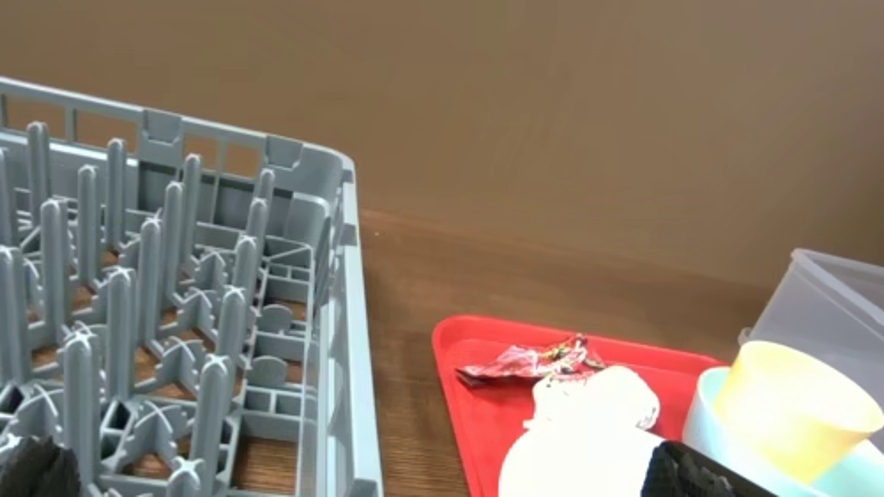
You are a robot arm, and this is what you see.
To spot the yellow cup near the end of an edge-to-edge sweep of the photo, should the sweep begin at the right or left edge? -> Left
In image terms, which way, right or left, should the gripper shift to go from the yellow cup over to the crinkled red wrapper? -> Left
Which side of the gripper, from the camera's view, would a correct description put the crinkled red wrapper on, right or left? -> Right
